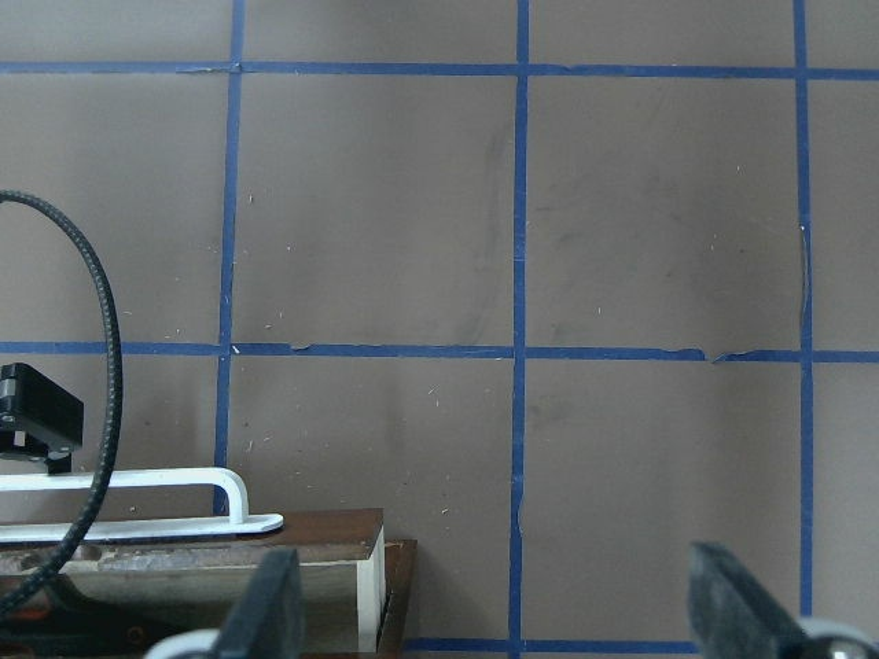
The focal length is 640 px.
### Does the end effector need a leftward or rightward shift to align with the drawer at <208, 578>?
(A) left (B) right
(A) left

### How far must you still advance to be level with the drawer at <208, 578>?
(A) 7.1 inches (B) 13.7 inches
(A) 7.1 inches

### you need to point at the drawer at <208, 578> - up or down in your camera picture?
(A) up (B) down
(B) down

